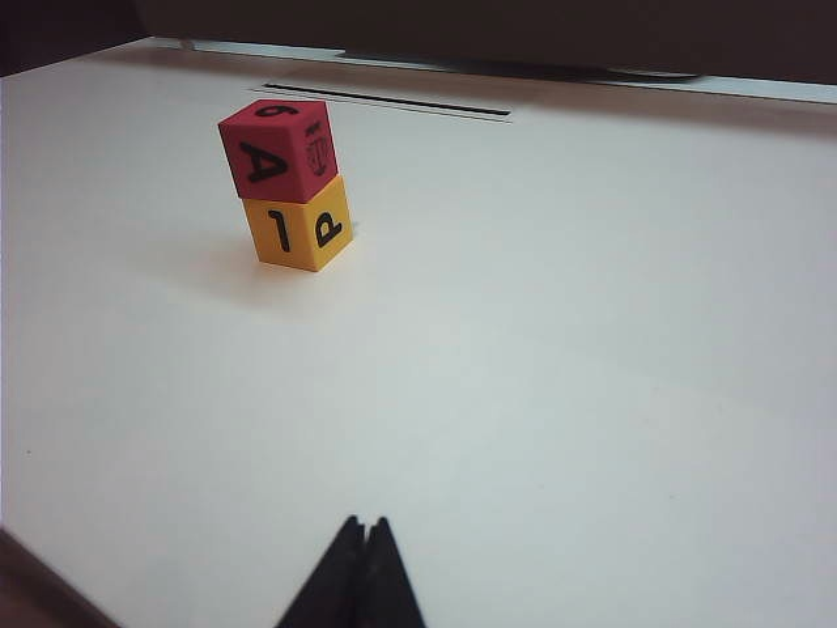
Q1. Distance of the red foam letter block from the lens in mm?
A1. Roughly 364 mm from the viewpoint.

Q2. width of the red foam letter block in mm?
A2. 67 mm or so.

